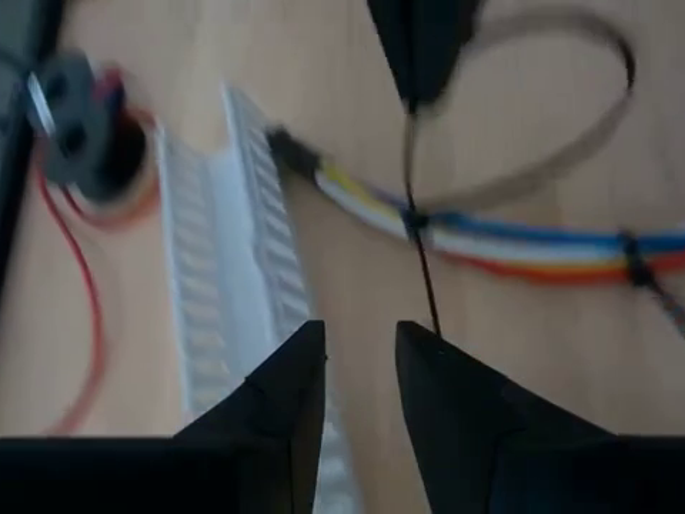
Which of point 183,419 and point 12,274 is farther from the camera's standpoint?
point 12,274

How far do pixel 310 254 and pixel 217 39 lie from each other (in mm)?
184

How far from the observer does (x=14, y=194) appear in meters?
0.360

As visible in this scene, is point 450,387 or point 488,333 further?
point 488,333

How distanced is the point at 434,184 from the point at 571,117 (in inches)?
2.53

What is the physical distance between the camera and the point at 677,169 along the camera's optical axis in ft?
0.599

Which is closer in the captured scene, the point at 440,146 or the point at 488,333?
the point at 488,333

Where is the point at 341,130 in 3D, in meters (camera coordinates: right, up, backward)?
(-0.001, 0.069, -0.254)

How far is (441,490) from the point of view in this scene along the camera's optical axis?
8.0cm

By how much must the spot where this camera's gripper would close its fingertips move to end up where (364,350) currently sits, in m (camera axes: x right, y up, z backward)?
(0.004, -0.023, -0.105)

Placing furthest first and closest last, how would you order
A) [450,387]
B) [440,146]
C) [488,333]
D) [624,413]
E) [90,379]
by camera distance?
[90,379], [440,146], [488,333], [624,413], [450,387]

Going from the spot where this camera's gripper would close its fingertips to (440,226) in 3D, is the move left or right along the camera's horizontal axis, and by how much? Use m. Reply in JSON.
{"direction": "right", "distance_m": 0.039}

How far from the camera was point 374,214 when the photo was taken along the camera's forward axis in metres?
0.231

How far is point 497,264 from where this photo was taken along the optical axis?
0.659ft

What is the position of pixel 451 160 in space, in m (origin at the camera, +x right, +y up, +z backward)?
(0.052, 0.046, -0.222)

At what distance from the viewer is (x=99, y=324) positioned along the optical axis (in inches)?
11.40

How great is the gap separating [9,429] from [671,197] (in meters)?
0.396

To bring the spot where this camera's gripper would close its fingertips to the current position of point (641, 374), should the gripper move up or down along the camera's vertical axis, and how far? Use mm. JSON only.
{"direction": "down", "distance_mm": 23}

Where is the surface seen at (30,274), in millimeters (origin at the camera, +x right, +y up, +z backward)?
(-235, -13, -336)

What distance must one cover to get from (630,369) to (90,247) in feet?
1.049

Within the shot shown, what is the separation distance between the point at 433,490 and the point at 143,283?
24.7 cm

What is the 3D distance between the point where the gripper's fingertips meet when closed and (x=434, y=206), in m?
0.124

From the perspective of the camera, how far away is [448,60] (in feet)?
0.437

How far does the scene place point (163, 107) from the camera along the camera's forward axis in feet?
1.060

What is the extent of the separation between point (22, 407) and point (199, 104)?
0.777 ft

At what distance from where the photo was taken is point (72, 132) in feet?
0.999

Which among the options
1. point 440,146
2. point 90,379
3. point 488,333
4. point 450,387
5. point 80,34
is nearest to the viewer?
point 450,387
